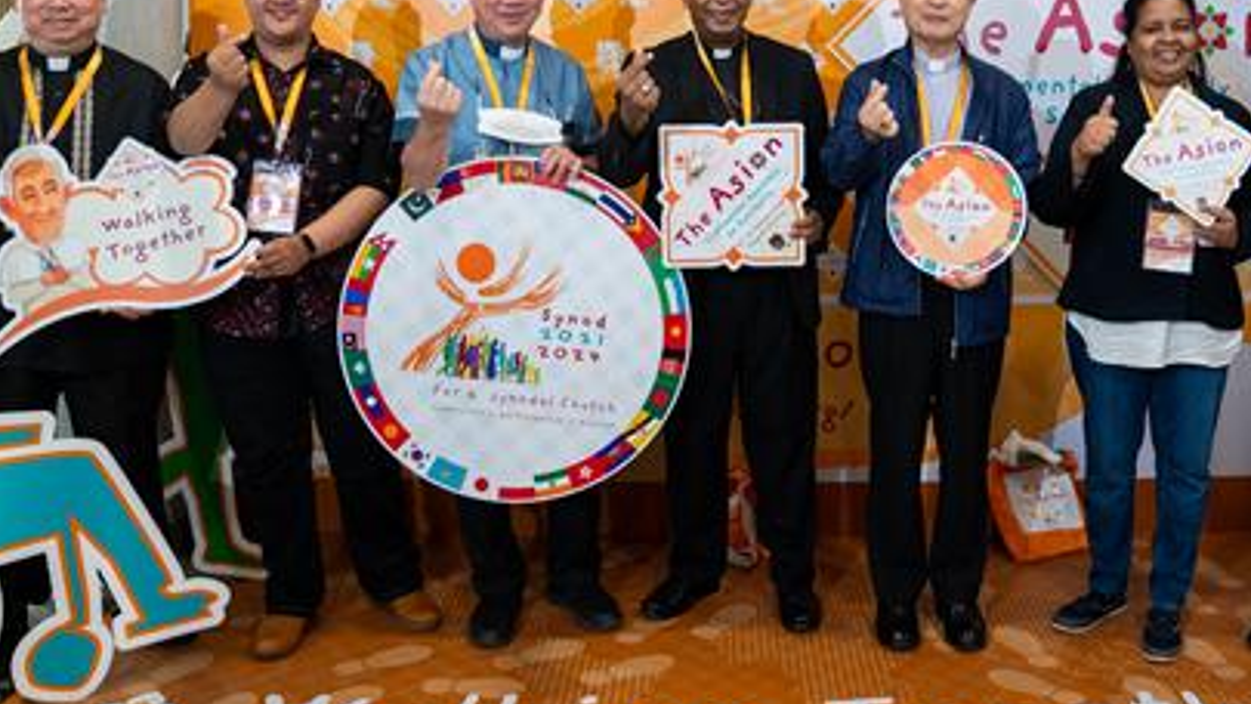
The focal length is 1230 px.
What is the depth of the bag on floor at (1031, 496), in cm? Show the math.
Edges: (1019, 431), (1020, 562)
Actual span ≈ 38.3 cm
Span in the image = sqrt((1020 - 1019)^2 + (562 - 431)^2) = 131 px
Distance from the camera = focal length * actual span / span in the image = 1230 * 38.3 / 131 = 359.6 cm
